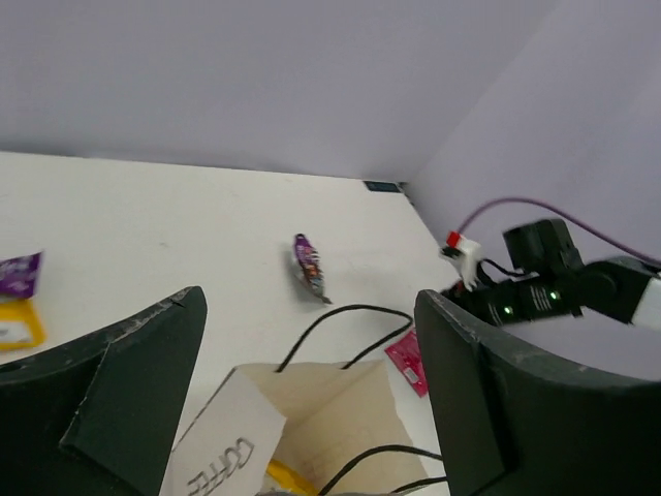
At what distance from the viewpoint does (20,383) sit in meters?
0.062

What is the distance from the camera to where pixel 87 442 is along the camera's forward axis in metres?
0.078

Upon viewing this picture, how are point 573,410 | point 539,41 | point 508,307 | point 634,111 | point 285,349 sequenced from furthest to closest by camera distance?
point 539,41 > point 634,111 > point 285,349 > point 508,307 > point 573,410

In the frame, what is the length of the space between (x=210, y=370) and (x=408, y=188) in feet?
2.397

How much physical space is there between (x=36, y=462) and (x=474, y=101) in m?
0.972

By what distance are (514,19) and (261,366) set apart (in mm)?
787

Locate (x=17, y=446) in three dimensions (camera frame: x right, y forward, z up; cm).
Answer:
(-4.8, 6.3, -3.0)

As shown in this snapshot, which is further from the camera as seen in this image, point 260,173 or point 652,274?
point 260,173

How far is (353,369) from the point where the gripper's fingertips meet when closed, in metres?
0.188

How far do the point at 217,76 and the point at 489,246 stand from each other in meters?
0.641

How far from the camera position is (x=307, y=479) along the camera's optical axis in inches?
15.48

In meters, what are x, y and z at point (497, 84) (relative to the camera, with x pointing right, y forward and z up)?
(0.366, 0.844, 0.352)

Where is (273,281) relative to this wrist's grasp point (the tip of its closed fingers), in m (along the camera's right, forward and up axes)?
(-0.070, 0.471, -0.028)

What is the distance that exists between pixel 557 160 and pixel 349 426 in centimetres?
67.2

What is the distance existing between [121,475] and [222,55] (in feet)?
1.934

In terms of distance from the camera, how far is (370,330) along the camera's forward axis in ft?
2.134

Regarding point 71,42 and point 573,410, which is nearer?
point 573,410

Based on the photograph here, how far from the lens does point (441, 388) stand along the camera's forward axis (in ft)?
0.383

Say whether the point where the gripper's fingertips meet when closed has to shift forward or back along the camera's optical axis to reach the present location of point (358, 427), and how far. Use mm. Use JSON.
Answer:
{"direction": "forward", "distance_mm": 190}

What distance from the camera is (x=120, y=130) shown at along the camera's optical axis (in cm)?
60.1

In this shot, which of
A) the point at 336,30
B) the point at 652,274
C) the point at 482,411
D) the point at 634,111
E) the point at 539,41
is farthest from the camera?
the point at 539,41

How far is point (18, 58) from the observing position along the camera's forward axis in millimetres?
473

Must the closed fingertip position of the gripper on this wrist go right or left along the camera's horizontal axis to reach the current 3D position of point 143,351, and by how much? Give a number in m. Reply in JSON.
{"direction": "left", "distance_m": 0.040}

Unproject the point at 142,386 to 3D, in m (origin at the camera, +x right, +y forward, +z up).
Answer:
(-0.045, 0.101, -0.034)

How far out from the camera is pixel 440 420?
0.384 feet

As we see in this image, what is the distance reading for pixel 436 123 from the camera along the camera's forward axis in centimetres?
89.3

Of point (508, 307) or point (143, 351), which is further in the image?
point (508, 307)
